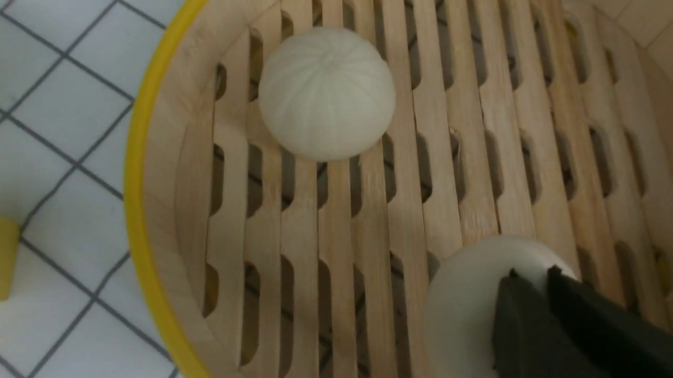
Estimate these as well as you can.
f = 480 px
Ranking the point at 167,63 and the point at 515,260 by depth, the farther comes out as the point at 167,63.
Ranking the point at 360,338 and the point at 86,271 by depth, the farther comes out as the point at 86,271.
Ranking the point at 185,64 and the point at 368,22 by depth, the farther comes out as the point at 368,22.
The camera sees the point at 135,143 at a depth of 169mm.
